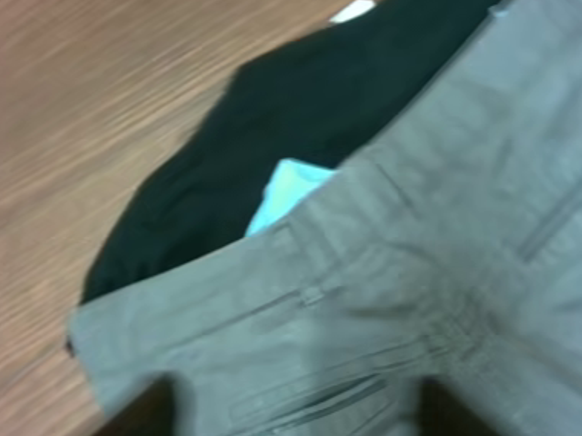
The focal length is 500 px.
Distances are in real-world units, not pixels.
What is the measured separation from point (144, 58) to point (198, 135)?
68mm

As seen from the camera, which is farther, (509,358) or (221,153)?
(221,153)

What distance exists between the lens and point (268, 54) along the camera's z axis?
0.323m

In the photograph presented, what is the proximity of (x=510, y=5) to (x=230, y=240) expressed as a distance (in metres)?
0.229

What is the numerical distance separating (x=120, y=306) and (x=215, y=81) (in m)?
0.155

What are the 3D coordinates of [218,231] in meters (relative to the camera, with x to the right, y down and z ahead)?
(-0.044, 0.008, 0.303)

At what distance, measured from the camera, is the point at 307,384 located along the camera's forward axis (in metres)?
0.277

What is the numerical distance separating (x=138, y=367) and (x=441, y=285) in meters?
0.184

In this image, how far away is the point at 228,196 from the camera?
307 millimetres

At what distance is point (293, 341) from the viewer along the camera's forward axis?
0.923 ft

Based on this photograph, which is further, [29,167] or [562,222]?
[29,167]

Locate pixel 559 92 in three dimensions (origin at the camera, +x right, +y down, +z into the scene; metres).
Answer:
(0.162, -0.076, 0.296)

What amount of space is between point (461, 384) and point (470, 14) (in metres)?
0.225

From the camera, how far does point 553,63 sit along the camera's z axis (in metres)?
0.299

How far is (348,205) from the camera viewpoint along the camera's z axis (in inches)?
11.59

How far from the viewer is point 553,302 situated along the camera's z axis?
0.278 m

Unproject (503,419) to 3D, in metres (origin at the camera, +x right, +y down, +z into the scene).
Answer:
(0.117, 0.112, 0.272)

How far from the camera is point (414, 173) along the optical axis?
295 mm

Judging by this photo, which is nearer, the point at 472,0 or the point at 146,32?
the point at 472,0

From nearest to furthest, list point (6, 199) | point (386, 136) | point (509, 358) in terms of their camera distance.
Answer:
point (509, 358) < point (386, 136) < point (6, 199)

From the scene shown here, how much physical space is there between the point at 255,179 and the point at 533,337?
185 millimetres

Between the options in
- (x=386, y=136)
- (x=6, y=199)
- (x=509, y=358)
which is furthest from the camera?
(x=6, y=199)

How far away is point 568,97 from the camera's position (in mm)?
295
